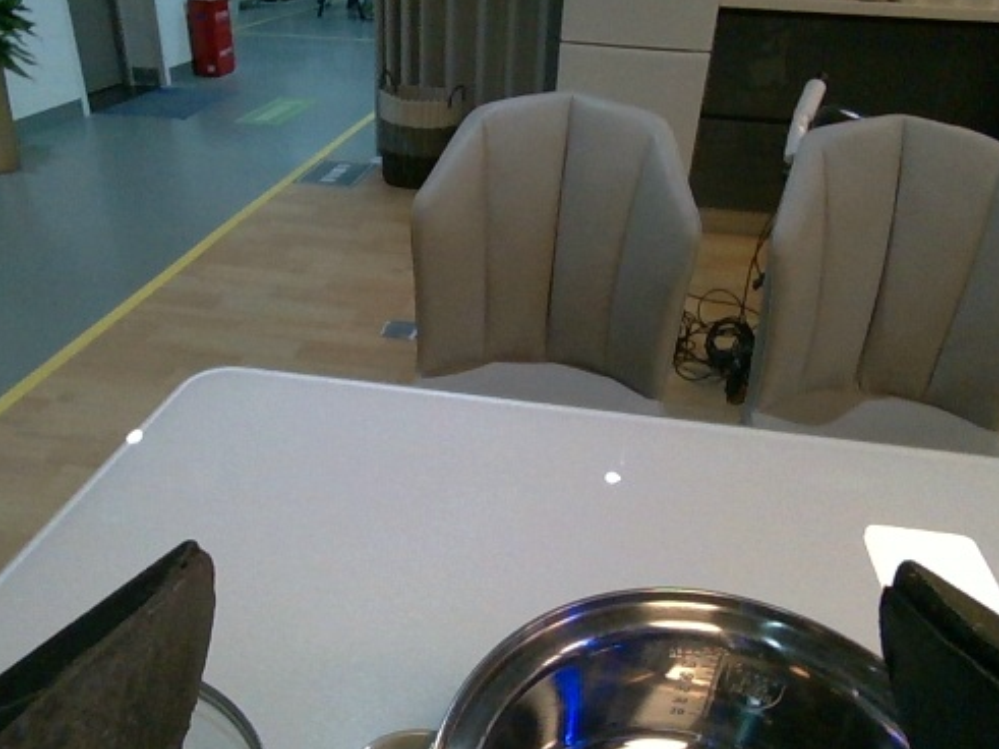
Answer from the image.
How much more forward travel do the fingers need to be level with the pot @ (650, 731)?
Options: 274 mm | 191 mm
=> 191 mm
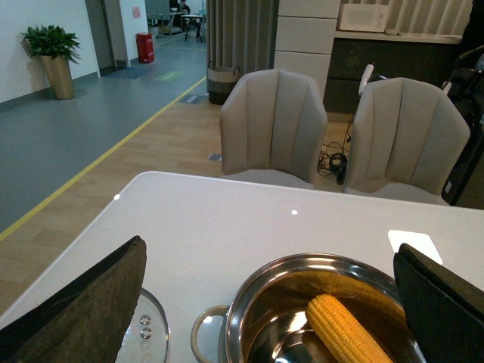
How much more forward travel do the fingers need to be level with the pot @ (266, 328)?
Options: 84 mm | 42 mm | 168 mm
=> 168 mm
